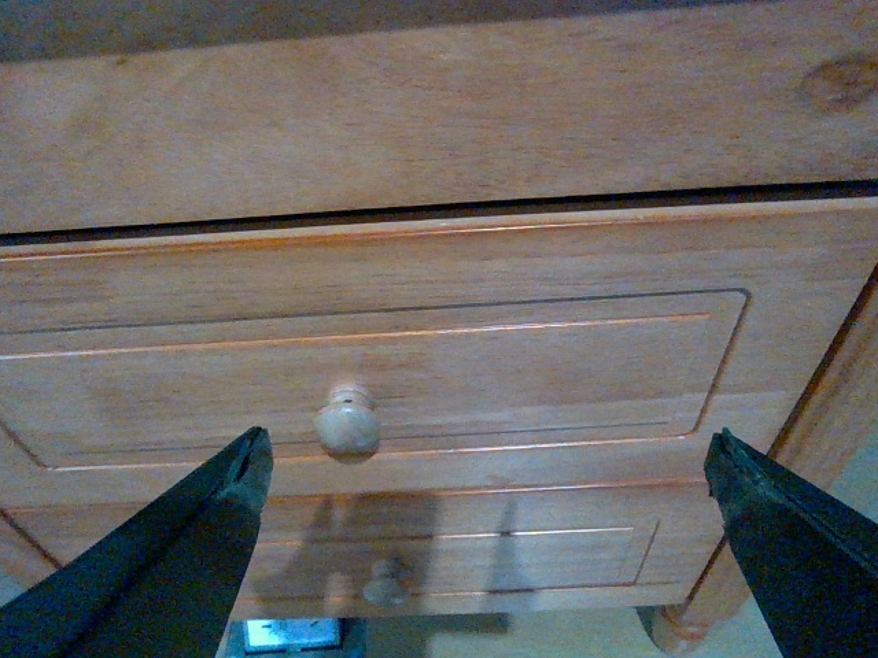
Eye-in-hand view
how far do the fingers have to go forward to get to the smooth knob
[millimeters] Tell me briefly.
Looks like 77 millimeters.
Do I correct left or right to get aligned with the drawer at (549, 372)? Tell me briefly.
Right, judging by the image.
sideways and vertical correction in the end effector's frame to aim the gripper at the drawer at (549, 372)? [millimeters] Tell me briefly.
The gripper should go 32 millimeters right and 42 millimeters down.
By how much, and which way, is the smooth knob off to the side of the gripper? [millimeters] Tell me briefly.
Maybe 42 millimeters left.
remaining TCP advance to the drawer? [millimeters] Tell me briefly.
Roughly 90 millimeters ahead of the tips.
